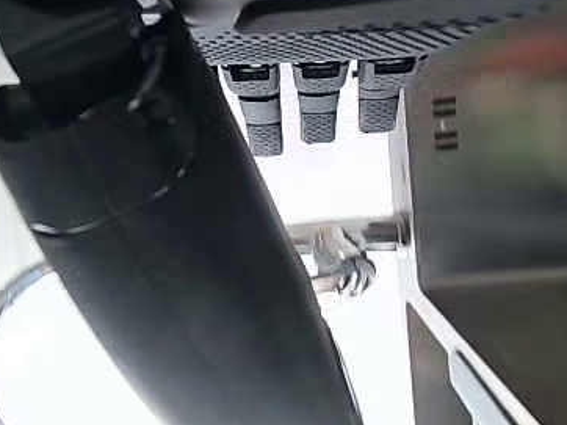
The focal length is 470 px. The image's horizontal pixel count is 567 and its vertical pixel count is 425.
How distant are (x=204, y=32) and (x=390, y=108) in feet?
0.341

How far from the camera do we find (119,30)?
0.051 metres

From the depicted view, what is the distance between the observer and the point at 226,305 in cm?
6.7

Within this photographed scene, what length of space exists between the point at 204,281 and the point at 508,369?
289 mm

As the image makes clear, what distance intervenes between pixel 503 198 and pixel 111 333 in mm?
397

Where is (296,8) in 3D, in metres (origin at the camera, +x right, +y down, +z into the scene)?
(0.002, -0.025, 0.057)

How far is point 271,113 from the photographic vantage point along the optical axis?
16.1 cm

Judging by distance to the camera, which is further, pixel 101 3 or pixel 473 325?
pixel 473 325

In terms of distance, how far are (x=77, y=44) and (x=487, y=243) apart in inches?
16.32

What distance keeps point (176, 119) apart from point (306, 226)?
378 millimetres

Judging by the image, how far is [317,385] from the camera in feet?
0.261

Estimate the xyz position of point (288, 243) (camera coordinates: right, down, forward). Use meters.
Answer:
(0.001, 0.005, 0.073)

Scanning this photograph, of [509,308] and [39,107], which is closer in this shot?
[39,107]

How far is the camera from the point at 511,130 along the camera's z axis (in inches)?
15.54

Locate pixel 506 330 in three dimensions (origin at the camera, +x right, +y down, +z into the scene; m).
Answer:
(0.154, 0.080, 0.345)

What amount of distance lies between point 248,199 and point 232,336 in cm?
2.1

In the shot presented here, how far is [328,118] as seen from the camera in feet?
0.579

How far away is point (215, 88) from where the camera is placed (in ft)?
0.200

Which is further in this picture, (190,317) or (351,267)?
(351,267)

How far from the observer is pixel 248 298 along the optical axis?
0.225 feet

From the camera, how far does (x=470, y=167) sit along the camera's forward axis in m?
0.403
